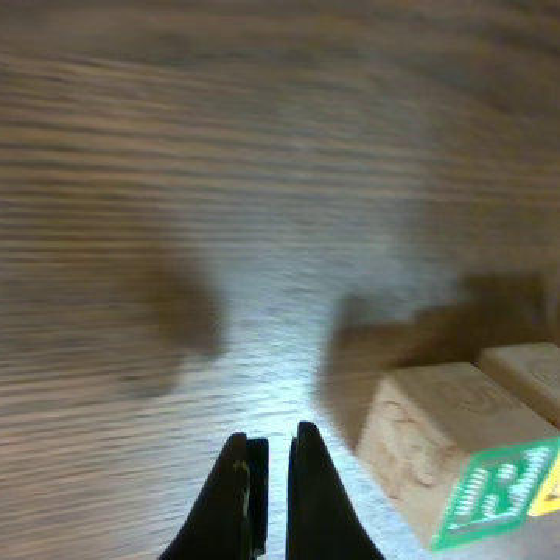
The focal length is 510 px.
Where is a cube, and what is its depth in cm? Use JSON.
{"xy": [456, 450], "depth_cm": 10.3}
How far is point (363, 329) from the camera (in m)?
0.12
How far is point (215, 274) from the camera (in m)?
0.10
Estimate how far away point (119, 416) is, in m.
0.10
